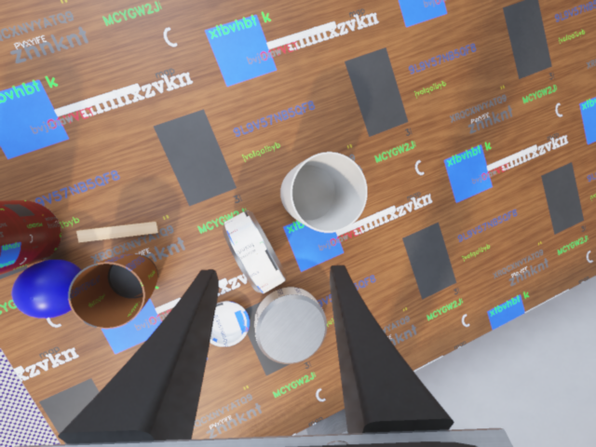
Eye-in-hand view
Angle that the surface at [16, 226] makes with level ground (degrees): 90
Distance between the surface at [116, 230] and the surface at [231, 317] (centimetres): 16
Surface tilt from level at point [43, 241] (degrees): 90
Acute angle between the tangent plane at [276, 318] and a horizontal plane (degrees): 0
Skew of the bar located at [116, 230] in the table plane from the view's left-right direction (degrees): 6
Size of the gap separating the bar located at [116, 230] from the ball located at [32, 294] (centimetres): 2
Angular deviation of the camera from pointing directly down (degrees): 13
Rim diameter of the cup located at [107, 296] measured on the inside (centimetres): 6
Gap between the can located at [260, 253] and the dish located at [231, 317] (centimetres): 4
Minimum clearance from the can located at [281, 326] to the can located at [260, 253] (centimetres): 2
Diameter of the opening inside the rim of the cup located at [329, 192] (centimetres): 7
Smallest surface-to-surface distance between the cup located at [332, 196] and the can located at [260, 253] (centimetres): 3
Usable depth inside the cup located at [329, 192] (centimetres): 8
